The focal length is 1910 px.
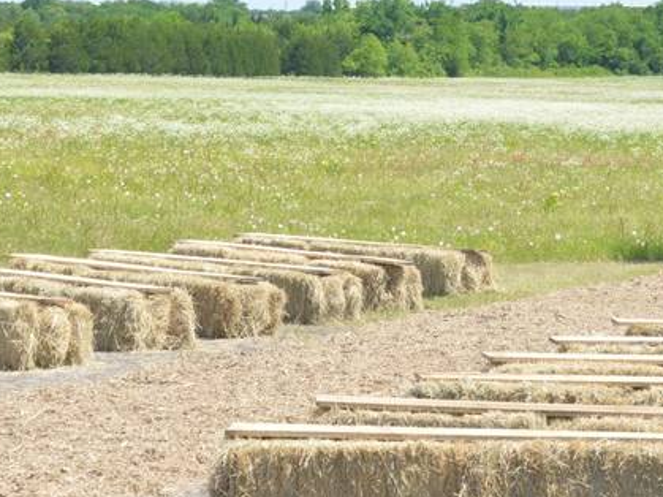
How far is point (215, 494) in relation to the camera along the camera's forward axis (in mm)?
9486

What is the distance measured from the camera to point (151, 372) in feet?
51.1

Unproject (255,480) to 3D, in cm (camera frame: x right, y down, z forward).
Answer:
(-37, 113, 939)

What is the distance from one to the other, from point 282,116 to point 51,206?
32002mm

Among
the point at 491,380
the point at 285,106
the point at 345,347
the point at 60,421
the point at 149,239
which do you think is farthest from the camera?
the point at 285,106

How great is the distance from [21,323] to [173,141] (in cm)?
3120

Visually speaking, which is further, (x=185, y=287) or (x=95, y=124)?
(x=95, y=124)

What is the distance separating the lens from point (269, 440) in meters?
9.57

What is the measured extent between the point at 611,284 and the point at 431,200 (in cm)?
891

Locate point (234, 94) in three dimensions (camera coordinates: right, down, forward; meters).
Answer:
(-3.95, -6.32, 78.50)

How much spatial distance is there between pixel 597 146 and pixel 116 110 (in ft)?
66.6

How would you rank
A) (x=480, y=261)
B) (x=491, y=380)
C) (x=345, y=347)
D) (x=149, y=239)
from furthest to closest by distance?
(x=149, y=239), (x=480, y=261), (x=345, y=347), (x=491, y=380)

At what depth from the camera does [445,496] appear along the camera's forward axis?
925 cm

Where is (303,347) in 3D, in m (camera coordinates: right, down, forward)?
(-0.25, 0.88, 17.13)

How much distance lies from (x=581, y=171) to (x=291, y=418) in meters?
27.4

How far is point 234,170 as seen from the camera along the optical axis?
36707 mm

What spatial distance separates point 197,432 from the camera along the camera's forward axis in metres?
12.7

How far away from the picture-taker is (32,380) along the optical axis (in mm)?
15422

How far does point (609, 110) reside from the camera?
70.5 metres

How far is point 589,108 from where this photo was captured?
71.5 meters

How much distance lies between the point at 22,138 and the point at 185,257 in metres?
27.2

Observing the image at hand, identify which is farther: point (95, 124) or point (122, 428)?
point (95, 124)

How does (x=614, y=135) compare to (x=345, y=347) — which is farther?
(x=614, y=135)
